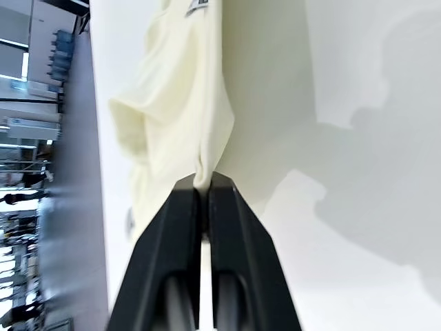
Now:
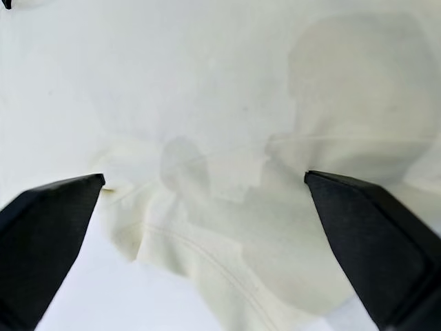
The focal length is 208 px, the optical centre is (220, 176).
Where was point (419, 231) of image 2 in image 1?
on the gripper
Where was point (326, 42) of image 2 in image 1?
out of view
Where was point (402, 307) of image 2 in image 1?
on the gripper
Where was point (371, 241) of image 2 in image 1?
on the gripper
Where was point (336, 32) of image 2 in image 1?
out of view
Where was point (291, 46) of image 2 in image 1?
out of view
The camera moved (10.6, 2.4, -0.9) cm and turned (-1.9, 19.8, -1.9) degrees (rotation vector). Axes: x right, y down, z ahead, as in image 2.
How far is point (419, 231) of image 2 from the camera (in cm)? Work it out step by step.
Match in image 1: it moves with the camera, so can't triangulate
Estimated depth ≈ 5.1 cm
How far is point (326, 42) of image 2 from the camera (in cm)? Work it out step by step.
Match in image 1: out of view, so can't triangulate
Estimated depth ≈ 9.0 cm
